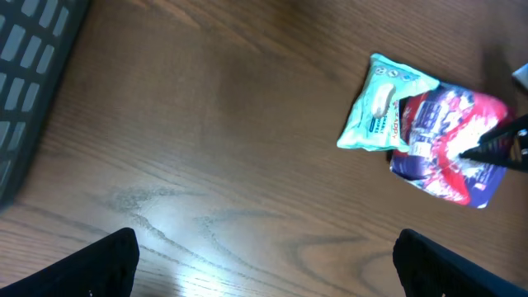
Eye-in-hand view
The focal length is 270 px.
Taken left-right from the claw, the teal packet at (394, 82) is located 15.6 centimetres to the right.
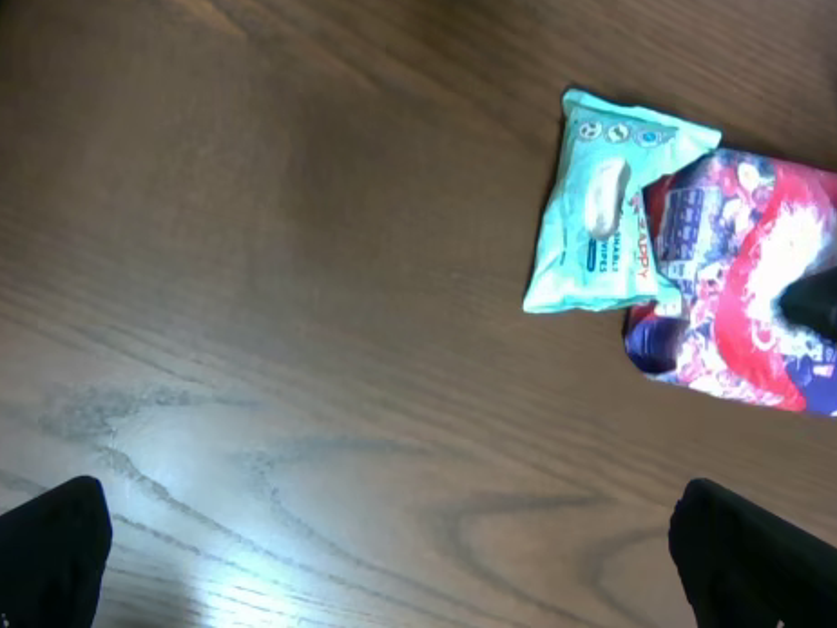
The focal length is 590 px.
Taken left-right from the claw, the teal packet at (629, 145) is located 13.7 centimetres to the right.
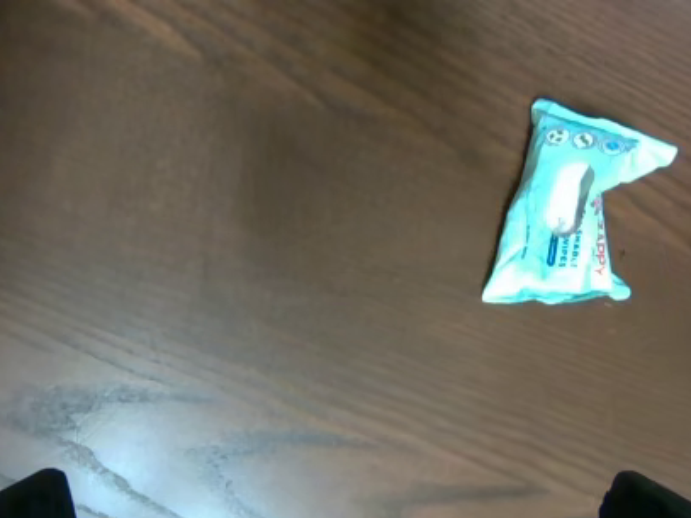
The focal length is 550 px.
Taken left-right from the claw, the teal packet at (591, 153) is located 16.1 centimetres to the right.
